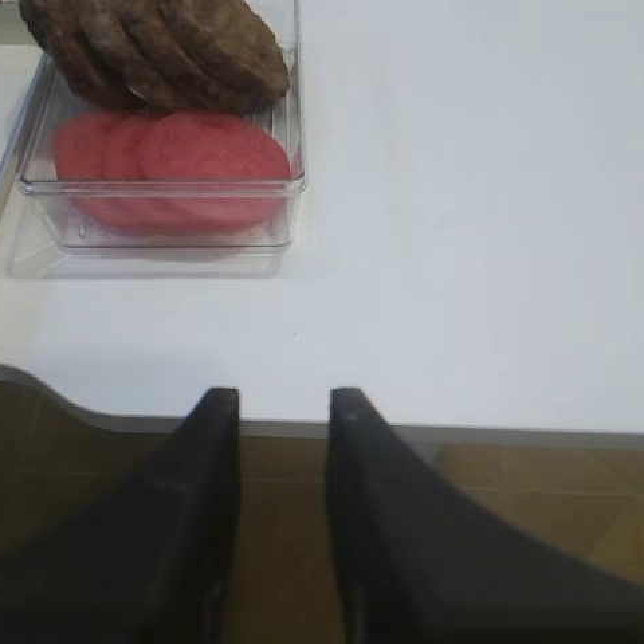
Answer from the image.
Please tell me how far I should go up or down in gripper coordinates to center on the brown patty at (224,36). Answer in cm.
up 7.0cm
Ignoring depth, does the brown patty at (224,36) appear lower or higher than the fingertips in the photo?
higher
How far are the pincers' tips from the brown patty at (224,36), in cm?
around 29.5cm
